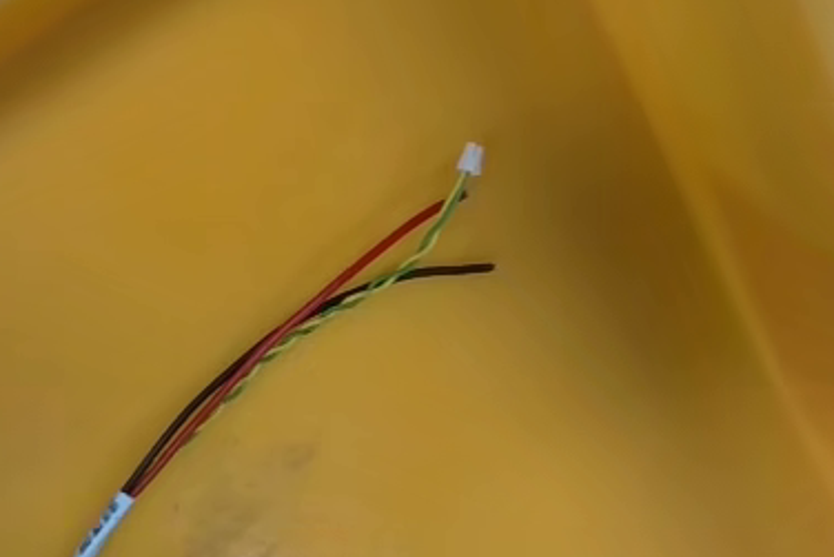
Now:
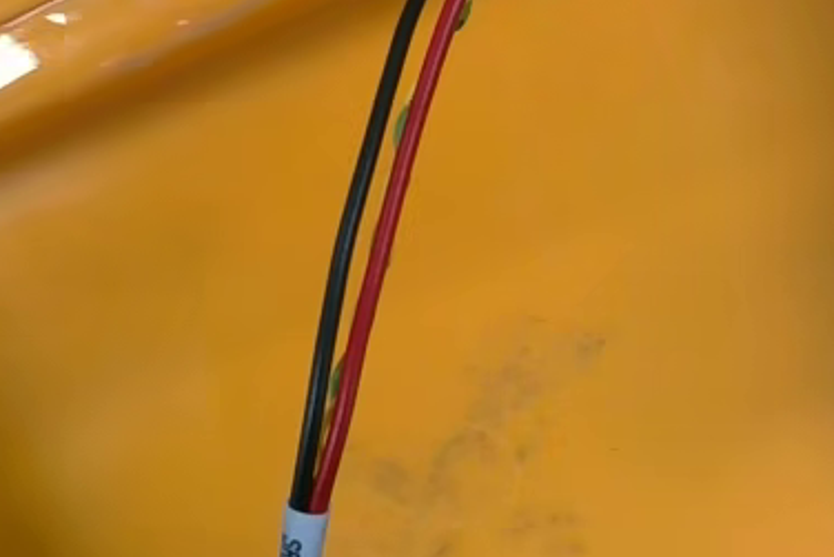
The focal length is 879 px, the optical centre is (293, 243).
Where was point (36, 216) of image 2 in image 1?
out of view
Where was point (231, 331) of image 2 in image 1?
out of view
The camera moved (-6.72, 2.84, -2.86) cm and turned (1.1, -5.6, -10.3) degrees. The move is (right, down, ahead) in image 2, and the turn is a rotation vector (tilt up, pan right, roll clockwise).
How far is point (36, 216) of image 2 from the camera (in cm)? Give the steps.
Same point in image 1: out of view, so can't triangulate
Estimated depth ≈ 23.6 cm
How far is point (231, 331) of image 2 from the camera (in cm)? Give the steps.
Same point in image 1: out of view, so can't triangulate
Estimated depth ≈ 24.1 cm
